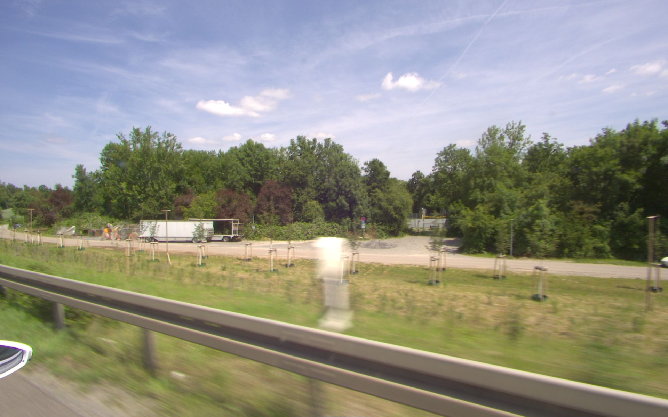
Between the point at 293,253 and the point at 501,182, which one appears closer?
the point at 293,253

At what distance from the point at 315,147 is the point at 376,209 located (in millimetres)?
20720

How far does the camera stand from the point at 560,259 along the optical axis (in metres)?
34.8

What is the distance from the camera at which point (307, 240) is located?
55.1m

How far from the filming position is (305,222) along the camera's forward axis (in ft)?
193

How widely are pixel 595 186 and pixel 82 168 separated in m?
91.4

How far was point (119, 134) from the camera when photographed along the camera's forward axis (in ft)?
224

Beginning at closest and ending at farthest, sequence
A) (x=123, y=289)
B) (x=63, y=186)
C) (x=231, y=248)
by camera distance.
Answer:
(x=123, y=289) → (x=231, y=248) → (x=63, y=186)

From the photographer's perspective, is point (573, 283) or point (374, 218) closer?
point (573, 283)

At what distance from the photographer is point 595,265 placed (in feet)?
104

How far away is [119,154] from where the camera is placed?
72.4 m

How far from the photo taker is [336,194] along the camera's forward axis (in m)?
59.4

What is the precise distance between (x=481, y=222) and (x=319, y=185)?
114 ft

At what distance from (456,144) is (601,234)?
29495 mm

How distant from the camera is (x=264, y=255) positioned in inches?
1518

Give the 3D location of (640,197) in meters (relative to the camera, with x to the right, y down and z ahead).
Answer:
(31.81, -1.70, 35.51)

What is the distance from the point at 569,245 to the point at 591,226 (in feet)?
9.52

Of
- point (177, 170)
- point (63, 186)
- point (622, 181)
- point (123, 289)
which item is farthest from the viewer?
point (63, 186)

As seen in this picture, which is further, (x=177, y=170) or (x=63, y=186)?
(x=63, y=186)

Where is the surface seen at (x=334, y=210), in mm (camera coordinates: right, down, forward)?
(41, -832, 59610)

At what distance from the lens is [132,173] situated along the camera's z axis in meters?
64.4

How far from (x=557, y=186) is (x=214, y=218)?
47.6 m

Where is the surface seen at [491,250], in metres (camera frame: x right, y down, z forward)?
(17.94, 3.84, 38.97)
